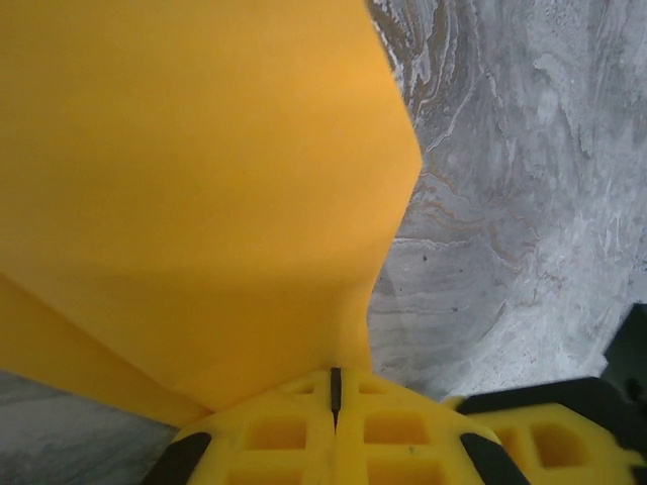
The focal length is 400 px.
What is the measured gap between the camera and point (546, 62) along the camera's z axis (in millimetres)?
152

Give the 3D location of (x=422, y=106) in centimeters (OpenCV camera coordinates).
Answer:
(2.3, -3.4, 9.9)

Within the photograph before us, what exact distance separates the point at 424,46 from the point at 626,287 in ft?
1.83

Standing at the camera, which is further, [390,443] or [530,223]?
[530,223]

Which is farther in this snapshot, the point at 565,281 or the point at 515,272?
the point at 565,281

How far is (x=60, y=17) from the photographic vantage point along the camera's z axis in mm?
45

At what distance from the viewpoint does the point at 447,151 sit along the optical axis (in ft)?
0.37

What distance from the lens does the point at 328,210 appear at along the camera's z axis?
8.1 centimetres

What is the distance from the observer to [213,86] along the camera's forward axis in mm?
59

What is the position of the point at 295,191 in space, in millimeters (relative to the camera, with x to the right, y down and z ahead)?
(-6, -10, 74)

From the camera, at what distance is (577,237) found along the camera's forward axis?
254 millimetres

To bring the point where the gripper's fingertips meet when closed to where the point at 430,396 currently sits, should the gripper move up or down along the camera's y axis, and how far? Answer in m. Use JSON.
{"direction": "down", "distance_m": 0.020}

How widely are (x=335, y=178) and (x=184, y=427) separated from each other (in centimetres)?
5.3

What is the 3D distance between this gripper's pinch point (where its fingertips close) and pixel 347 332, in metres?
0.01

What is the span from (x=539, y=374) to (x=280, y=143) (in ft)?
0.85

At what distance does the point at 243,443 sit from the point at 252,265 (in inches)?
1.14

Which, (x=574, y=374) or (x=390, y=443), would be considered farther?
(x=574, y=374)

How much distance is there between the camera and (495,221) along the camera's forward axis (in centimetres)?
14.9

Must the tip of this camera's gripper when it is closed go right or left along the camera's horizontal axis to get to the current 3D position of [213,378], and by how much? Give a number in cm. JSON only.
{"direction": "left", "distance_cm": 2.1}

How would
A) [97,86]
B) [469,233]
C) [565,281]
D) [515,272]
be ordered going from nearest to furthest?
[97,86] → [469,233] → [515,272] → [565,281]

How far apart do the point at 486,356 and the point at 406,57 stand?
13.6 centimetres

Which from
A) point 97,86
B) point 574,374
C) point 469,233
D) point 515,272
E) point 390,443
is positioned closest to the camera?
point 97,86

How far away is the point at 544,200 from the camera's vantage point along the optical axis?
0.613 ft

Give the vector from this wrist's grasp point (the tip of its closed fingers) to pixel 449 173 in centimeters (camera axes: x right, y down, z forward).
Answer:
(3.4, -5.6, 2.3)

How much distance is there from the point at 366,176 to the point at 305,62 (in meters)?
0.03

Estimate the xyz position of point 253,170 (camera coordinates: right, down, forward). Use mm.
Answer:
(-13, -12, 67)

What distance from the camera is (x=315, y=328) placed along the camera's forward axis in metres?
0.09
